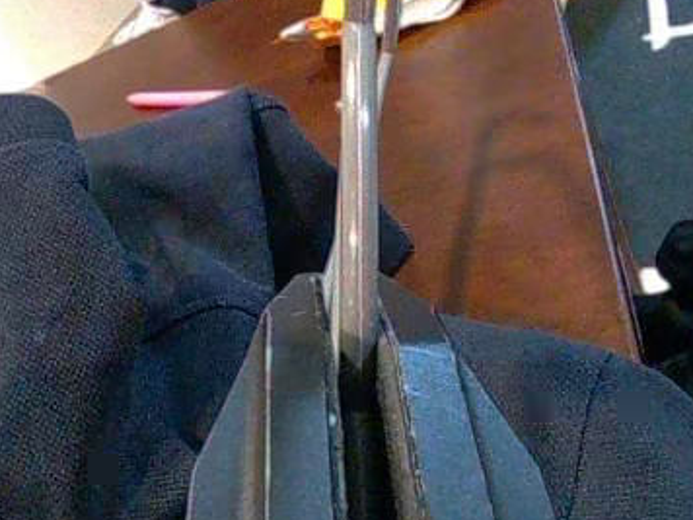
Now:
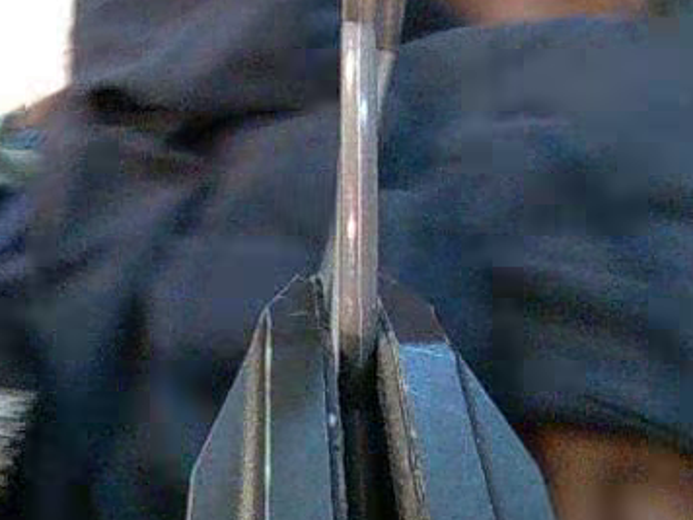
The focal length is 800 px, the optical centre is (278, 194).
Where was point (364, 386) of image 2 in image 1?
on the gripper
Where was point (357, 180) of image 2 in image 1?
moved
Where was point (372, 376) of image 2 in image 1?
on the gripper
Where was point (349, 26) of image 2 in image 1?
moved
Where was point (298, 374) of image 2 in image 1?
on the gripper
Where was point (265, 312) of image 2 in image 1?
on the gripper
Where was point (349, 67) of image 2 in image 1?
moved
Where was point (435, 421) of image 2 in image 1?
on the gripper
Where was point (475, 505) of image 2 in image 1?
on the gripper
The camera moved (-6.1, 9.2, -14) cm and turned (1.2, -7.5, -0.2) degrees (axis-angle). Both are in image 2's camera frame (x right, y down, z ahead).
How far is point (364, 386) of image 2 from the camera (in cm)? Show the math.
Same point in image 1: it moves with the camera, so can't triangulate
Depth ≈ 8.5 cm
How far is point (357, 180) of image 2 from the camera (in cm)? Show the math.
Same point in image 1: it moved, so can't triangulate
Depth ≈ 9.4 cm
